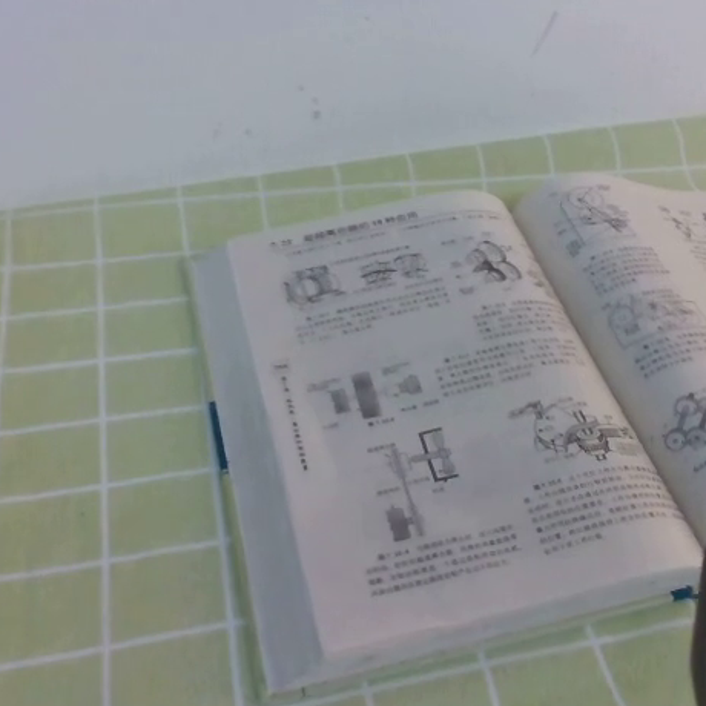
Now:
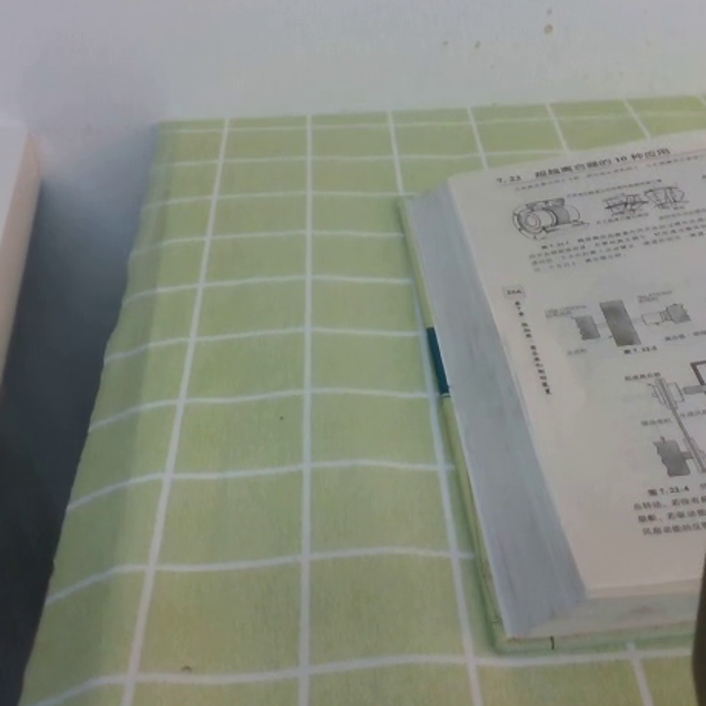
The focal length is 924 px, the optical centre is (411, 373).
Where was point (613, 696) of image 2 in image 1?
out of view
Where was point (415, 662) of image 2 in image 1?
out of view
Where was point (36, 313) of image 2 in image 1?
out of view
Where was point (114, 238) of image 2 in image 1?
out of view
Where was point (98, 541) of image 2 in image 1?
out of view
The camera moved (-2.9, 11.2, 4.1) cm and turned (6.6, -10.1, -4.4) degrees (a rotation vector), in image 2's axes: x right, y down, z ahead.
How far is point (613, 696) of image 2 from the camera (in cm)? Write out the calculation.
In image 1: out of view, so can't triangulate
Depth by eye ≈ 27.6 cm
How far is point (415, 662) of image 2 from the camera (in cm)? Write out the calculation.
In image 1: out of view, so can't triangulate
Depth by eye ≈ 28.3 cm
